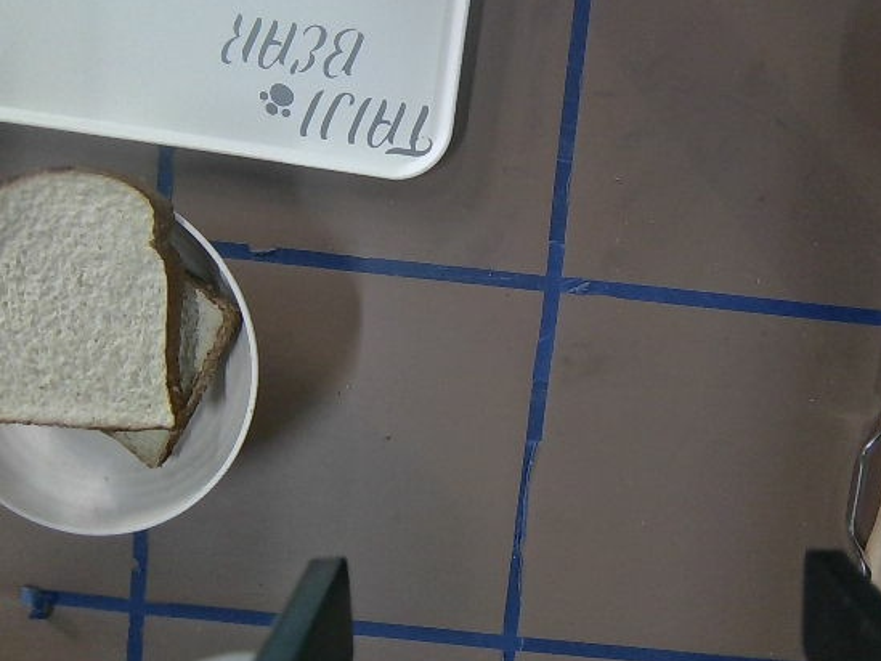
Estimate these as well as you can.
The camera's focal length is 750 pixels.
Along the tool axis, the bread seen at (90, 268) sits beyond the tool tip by 0.225 m.
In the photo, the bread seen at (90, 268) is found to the left of the gripper.
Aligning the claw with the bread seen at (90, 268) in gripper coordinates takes 0.230 m left and 0.050 m up.
